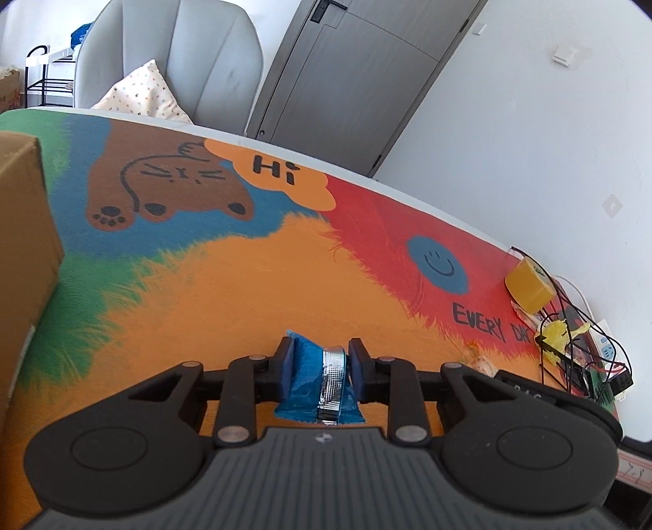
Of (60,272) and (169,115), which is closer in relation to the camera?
(60,272)

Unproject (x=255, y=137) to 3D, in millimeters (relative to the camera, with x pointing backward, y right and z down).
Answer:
(-1633, -393, -800)

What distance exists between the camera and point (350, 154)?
5.803 ft

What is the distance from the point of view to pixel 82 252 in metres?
0.156

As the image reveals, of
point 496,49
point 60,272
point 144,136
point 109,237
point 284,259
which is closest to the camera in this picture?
point 60,272

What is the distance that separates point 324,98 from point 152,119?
4.750 feet

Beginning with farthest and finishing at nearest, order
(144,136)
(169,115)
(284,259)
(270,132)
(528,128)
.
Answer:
(270,132)
(528,128)
(169,115)
(144,136)
(284,259)

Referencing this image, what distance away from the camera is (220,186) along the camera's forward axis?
0.257 metres

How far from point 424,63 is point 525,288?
5.085ft

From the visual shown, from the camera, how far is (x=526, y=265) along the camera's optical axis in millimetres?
360

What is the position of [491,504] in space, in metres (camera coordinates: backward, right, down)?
(-0.035, 0.030, 0.041)

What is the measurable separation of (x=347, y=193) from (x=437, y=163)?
3.732ft

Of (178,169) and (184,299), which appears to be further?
(178,169)

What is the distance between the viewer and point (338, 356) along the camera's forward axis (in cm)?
13.1

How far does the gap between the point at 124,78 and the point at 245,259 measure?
583 millimetres

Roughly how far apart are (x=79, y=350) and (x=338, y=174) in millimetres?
333

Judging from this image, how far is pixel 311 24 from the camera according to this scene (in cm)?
115.2

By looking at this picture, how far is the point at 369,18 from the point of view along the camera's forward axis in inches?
44.46

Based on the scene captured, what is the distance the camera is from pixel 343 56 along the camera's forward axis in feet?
4.256

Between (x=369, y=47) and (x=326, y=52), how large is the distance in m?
0.232

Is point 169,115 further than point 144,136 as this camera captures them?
Yes

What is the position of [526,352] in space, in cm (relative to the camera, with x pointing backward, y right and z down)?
(-30.3, 25.1, 9.8)

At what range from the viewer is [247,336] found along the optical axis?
0.178 m
